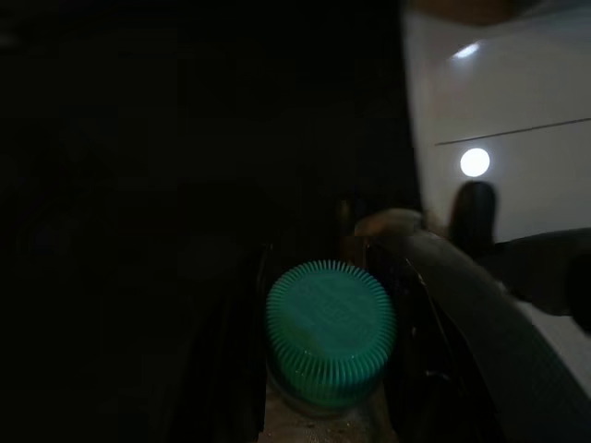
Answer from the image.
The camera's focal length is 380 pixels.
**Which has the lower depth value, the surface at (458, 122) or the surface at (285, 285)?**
the surface at (285, 285)

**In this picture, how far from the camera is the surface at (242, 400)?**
roughly 6.9 cm

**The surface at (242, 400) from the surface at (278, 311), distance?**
roughly 1.8 cm

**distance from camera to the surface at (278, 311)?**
roughly 7.8 cm

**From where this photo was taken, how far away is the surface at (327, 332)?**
roughly 7.5 cm

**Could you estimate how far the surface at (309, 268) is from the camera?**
roughly 8.6 cm

